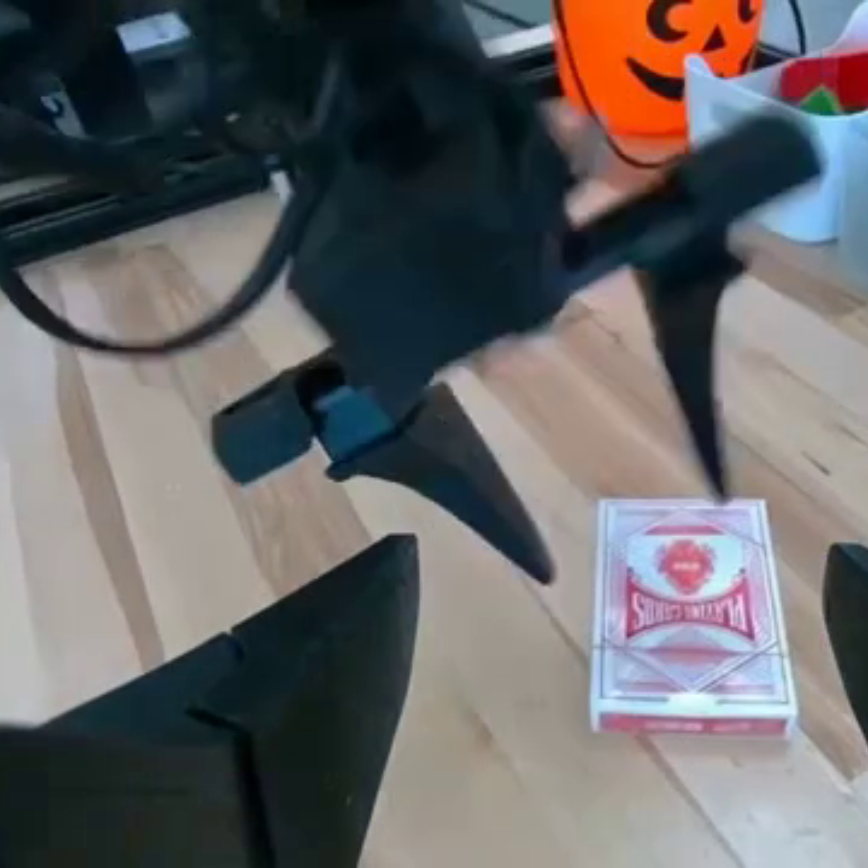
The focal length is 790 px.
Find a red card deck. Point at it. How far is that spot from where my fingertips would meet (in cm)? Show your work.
Where the fingertips would meet: at (627, 569), depth ≈ 10.9 cm
Red card deck: at (690, 661), depth ≈ 26.8 cm
Forward = object depth - fingertip depth = 26.8 - 10.9 = 15.9 cm
Right of the fingertips ≈ 3.7 cm
Down from the fingertips ≈ 5.9 cm
Distance = sqrt(forward^2 + right^2 + down^2) = sqrt(15.9^2 + 3.7^2 + 5.9^2) = 17.4 cm
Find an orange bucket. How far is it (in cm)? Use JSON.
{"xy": [611, 47], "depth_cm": 55.3}
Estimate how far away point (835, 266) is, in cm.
45.9
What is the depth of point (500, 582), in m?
0.313
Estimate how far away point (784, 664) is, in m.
0.260
